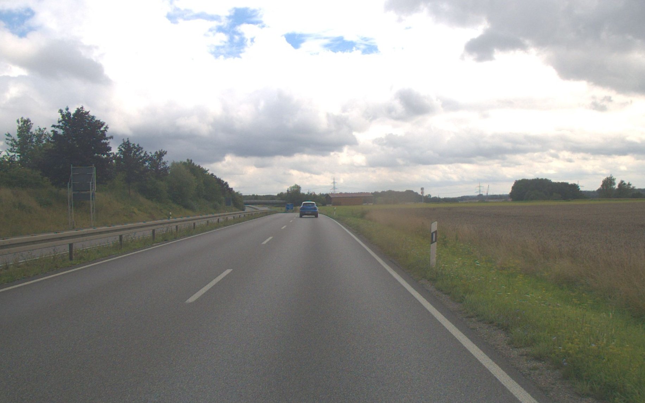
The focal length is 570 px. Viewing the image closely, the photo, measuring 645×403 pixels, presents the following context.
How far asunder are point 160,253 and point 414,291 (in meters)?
9.84

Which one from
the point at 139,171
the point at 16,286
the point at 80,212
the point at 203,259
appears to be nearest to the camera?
the point at 16,286

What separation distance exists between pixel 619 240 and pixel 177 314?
1265cm

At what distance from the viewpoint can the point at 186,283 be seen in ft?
34.6

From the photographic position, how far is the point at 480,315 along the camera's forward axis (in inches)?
300

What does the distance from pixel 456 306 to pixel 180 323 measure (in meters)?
4.00

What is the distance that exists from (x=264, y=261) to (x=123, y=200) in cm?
6118

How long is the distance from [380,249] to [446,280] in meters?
7.71

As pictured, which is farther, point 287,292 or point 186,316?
point 287,292

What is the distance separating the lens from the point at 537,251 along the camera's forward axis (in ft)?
48.6

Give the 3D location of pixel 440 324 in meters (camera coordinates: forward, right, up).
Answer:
(7.06, 1.47, -1.46)

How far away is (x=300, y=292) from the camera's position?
30.9 ft

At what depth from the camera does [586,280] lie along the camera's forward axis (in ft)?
37.4

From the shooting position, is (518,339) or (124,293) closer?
(518,339)

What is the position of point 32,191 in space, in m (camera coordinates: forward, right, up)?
(53.84, -27.26, 0.92)

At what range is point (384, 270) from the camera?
12.4 metres

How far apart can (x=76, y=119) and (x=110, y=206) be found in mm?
11590

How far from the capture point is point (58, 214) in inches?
2036

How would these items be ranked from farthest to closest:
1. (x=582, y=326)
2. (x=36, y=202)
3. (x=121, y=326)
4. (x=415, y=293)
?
(x=36, y=202) → (x=415, y=293) → (x=121, y=326) → (x=582, y=326)

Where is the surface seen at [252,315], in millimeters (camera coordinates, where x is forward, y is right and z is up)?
(7609, -931, -1456)

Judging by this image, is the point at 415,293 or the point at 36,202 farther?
the point at 36,202

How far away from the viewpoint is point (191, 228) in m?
27.7

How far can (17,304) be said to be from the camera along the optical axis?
28.2ft
